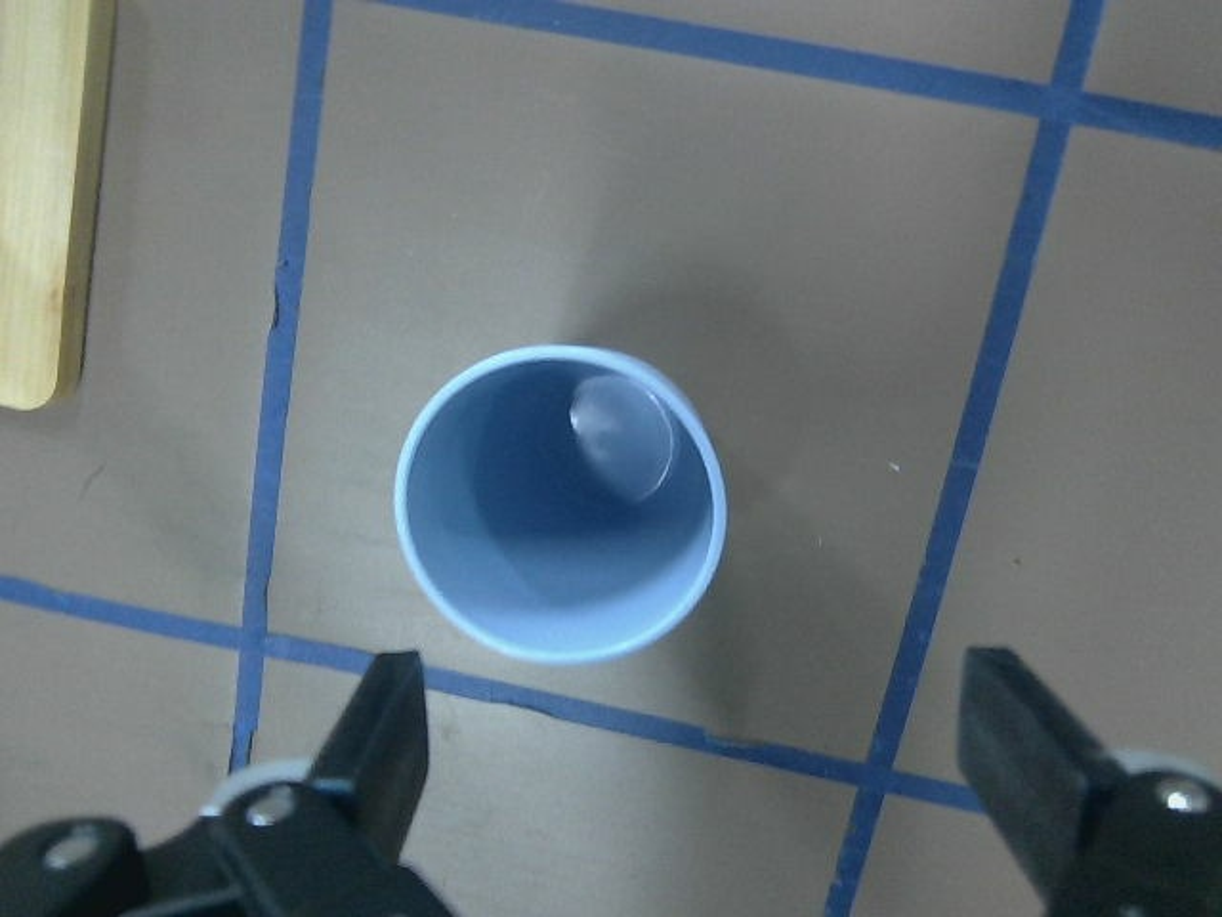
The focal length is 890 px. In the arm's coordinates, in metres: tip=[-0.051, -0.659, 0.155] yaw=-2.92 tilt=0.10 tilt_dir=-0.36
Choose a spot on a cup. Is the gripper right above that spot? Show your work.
Cup: at (562, 488)
Going straight down, the gripper lands at: (698, 586)
Error right in the image ≈ -0.049 m
Error up in the image ≈ 0.006 m
Image right, in the arm's axes = (cos(yaw), sin(yaw)) = (cos(-2.92), sin(-2.92)) = (-0.976, -0.220)
Image up, in the arm's axes = (-sin(yaw), cos(yaw)) = (0.220, -0.976)
Move = error right × image right + error up × image up = -0.049 × (-0.976, -0.220) + 0.006 × (0.220, -0.976) = (0.049, 0.005) m
New position = tip + move = (-0.051, -0.659) + (0.049, 0.005) = (-0.002, -0.654) m
Distance to move = √(0.049² + 0.005²) = 0.049 m
Lined up (within 0.02 m)? 0.049 ≥ 0.02, so no
